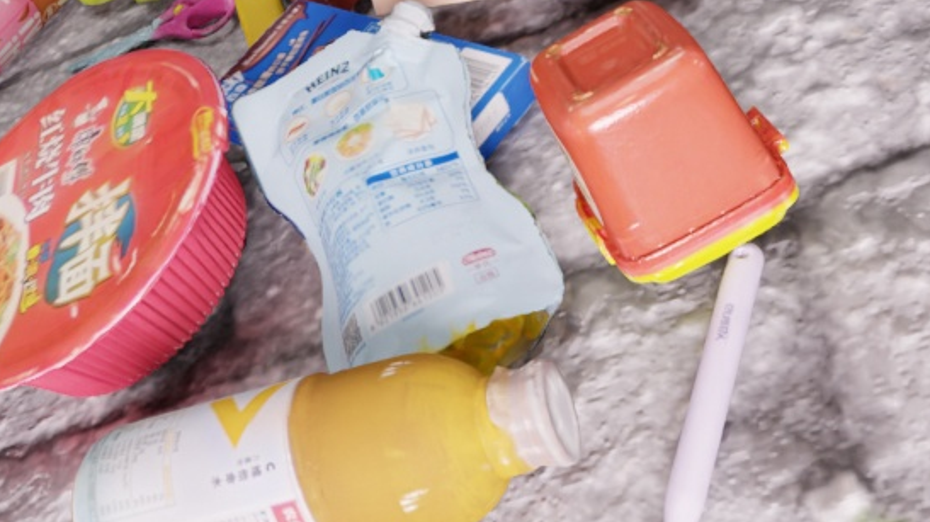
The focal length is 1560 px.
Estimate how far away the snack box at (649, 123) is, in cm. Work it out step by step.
Edge pixels: (588, 22), (725, 255)
True size ≈ 10.4 cm
Size in pixels = sqrt((725 - 588)^2 + (255 - 22)^2) = 270 px
Depth = focal length * true size / size in pixels = 1560 * 10.4 / 270 = 60.1 cm
